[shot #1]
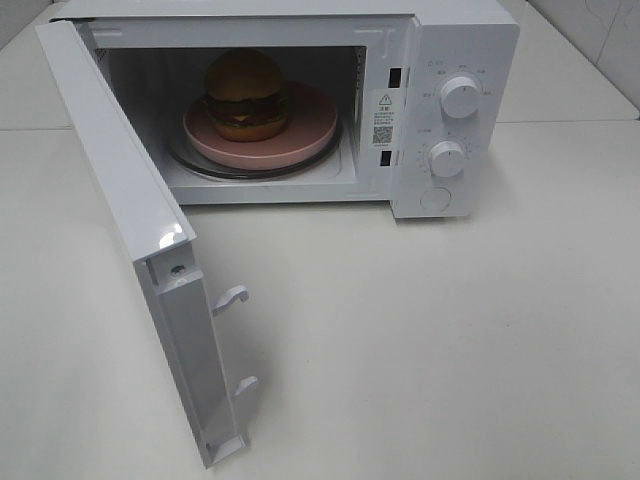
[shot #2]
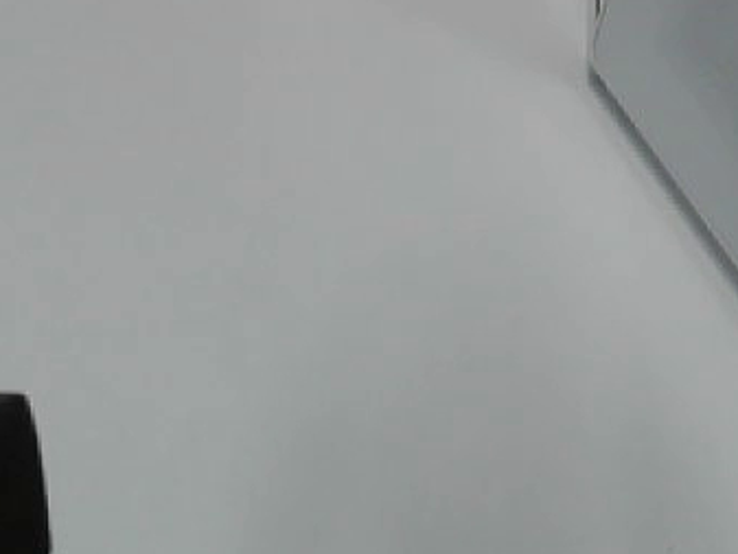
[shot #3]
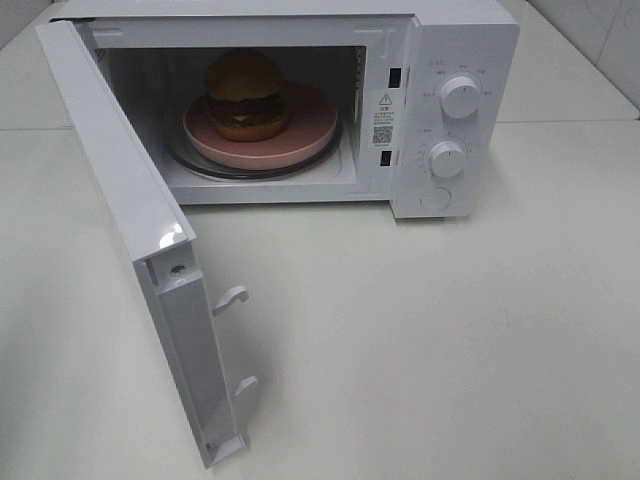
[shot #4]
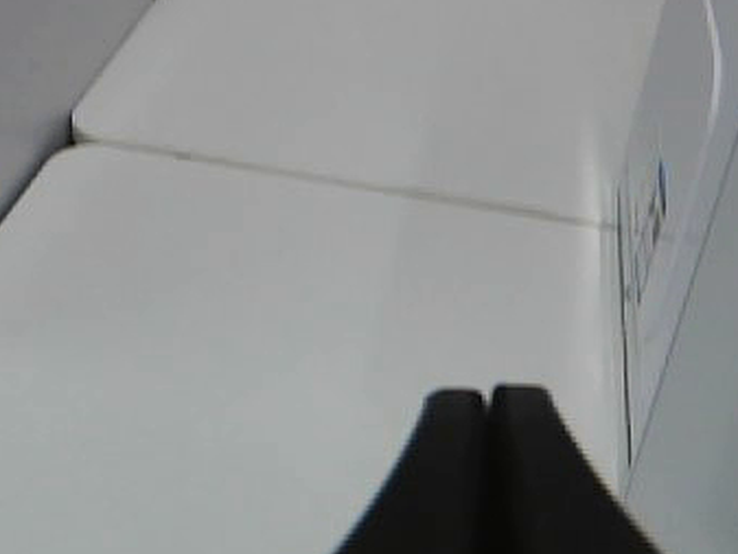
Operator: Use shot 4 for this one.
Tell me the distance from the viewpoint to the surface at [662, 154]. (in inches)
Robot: 21.6 inches
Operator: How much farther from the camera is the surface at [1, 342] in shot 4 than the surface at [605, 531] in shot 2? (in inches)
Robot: 8.1 inches
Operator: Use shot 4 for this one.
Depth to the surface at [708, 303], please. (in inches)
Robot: 16.2 inches
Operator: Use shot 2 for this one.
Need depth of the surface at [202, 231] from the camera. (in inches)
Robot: 17.2 inches
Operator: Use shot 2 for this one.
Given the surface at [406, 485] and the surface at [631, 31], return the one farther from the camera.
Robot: The surface at [631, 31]
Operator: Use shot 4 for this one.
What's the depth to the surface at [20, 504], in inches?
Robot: 19.5 inches
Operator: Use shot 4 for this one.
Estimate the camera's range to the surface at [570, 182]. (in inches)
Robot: 28.5 inches
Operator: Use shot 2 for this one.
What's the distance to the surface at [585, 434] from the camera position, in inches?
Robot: 15.2 inches
